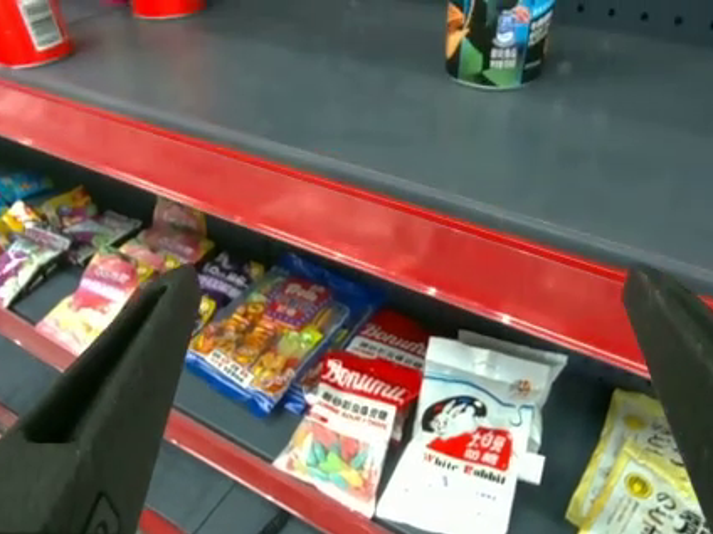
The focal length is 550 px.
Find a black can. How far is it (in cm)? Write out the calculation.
Pixel: (498, 39)
Edges: (444, 45), (547, 45)
Apparent size = 547 - 444 = 103 px
True size: about 6.7 cm
Distance = focal length * true size / apparent size = 550 * 6.7 / 103 = 35.8 cm
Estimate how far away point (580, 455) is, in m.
0.637
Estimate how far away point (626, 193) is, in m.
0.272
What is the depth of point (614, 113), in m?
0.340
